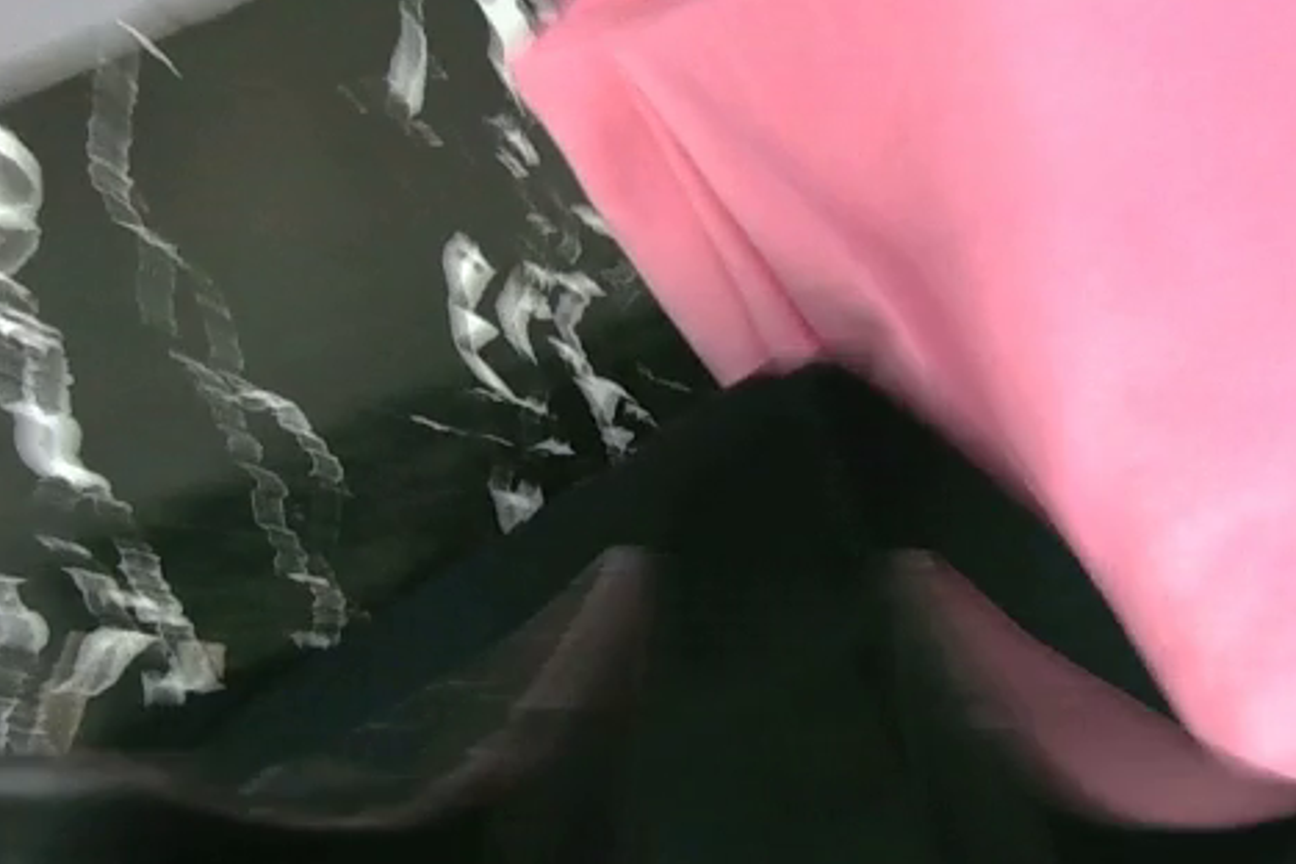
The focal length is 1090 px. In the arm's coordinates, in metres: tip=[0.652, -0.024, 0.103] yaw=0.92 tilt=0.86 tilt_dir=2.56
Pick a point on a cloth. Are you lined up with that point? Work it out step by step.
Cloth: at (1186, 131)
Spot straight below the gripper: (802, 524)
Error right in the picture ≈ 0.075 m
Error up in the picture ≈ 0.078 m
Picture right, in the arm's axes = (cos(yaw), sin(yaw)) = (cos(0.92), sin(0.92)) = (0.606, 0.796)
Picture up, in the arm's axes = (-sin(yaw), cos(yaw)) = (-0.796, 0.606)
Move = error right × picture right + error up × picture up = 0.075 × (0.606, 0.796) + 0.078 × (-0.796, 0.606) = (-0.017, 0.107) m
Goal = tip + move = (0.652, -0.024) + (-0.017, 0.107) = (0.635, 0.083) m
Length of the move = √((-0.017)² + 0.107²) = 0.108 m
Lined up (within 0.02 m)? 0.108 ≥ 0.02, so no
